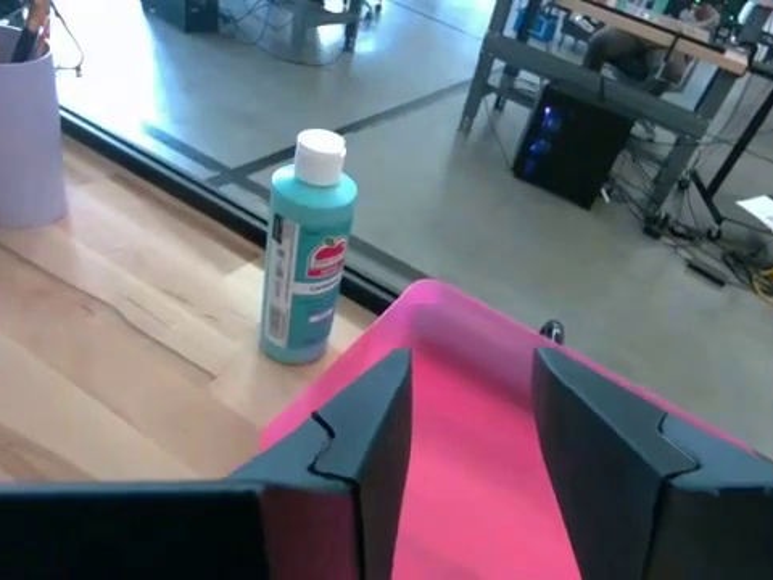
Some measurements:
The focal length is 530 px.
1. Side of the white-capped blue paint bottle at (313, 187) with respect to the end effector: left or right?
Left, judging by the image.
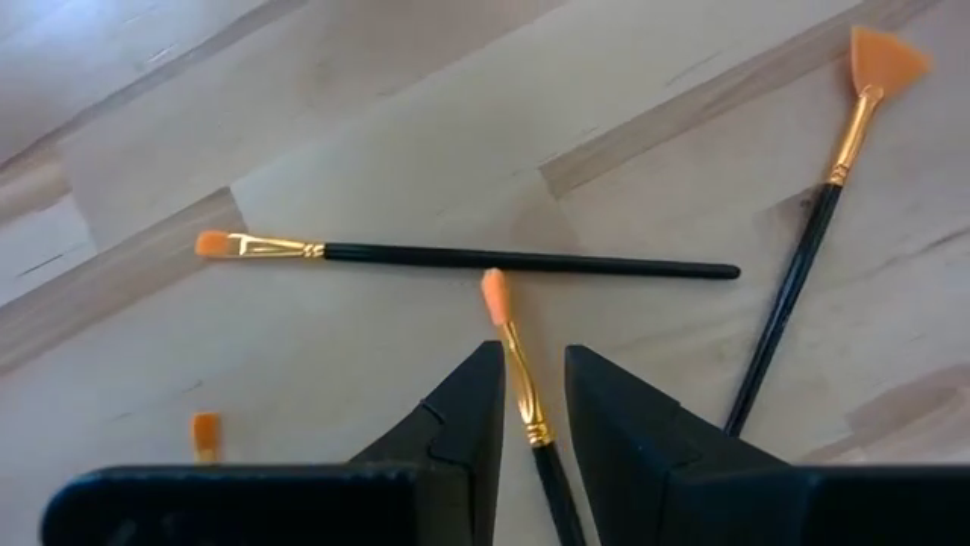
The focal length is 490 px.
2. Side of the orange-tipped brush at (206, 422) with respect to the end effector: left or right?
Left, judging by the image.
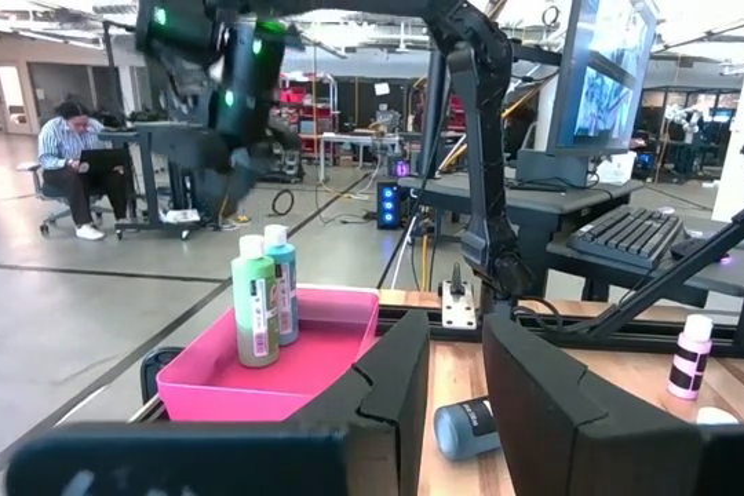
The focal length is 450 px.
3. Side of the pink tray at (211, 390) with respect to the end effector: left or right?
Left, judging by the image.
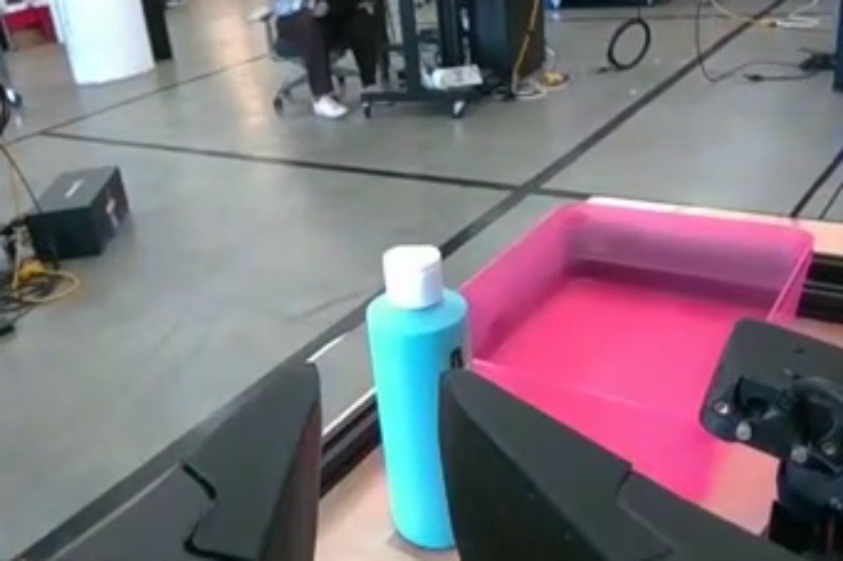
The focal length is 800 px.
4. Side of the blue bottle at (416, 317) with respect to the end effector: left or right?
Right, judging by the image.
